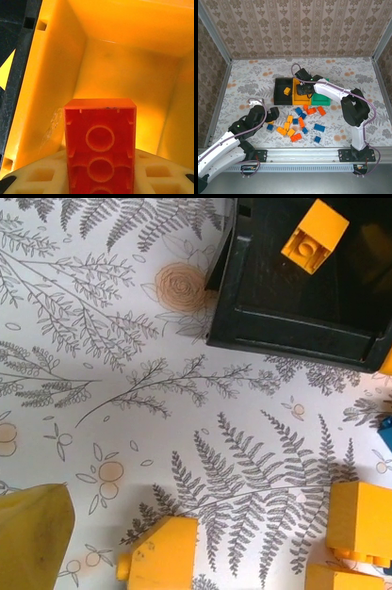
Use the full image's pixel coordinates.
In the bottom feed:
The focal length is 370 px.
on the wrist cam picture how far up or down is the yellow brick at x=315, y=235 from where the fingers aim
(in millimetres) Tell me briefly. A correction of 40 millimetres up.
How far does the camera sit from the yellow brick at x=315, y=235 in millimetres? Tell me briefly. Roughly 268 millimetres from the viewpoint.
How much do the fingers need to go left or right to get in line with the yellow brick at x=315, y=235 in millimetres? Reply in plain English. Roughly 47 millimetres to the right for the yellow brick at x=315, y=235.
